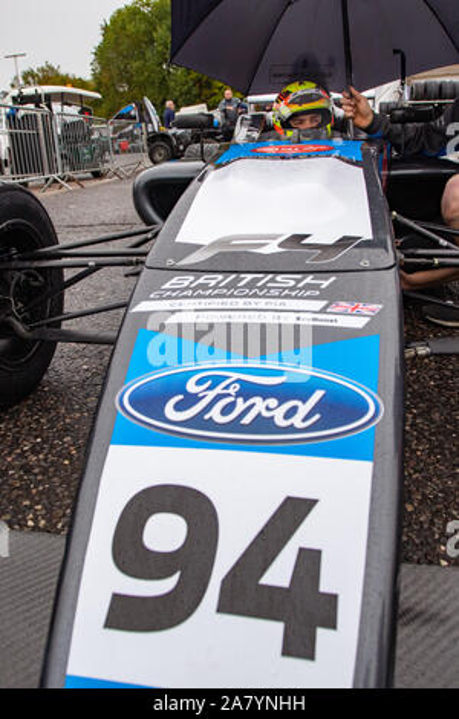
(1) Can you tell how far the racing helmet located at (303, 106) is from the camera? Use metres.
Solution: 3.88 metres
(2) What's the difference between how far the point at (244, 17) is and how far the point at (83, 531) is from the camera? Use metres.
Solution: 1.99 metres
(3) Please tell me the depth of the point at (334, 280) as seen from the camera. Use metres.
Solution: 2.84 metres
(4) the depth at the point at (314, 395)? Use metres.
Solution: 2.56 metres
